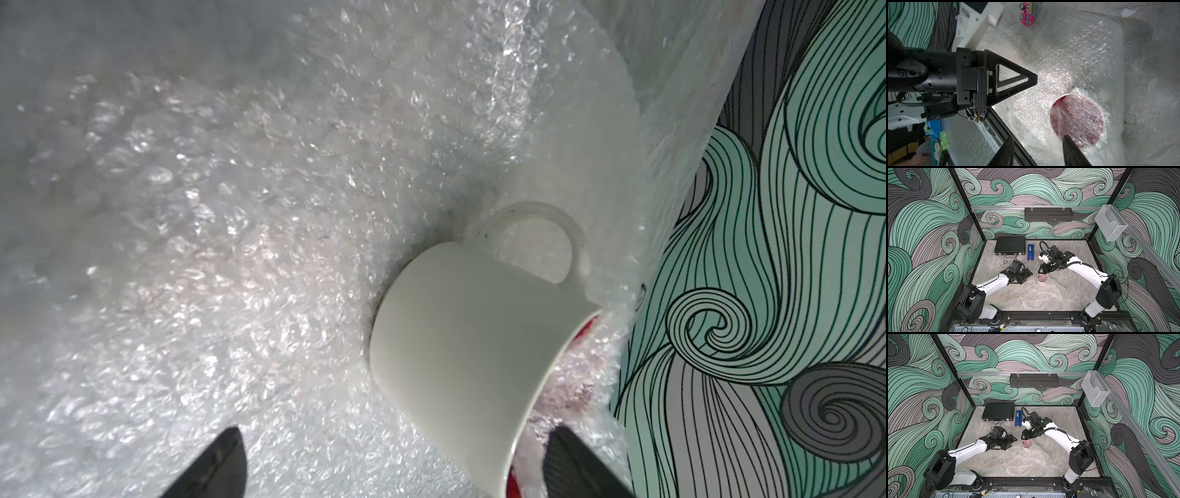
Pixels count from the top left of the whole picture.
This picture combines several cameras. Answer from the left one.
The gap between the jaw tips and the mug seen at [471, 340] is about 7.5 centimetres.
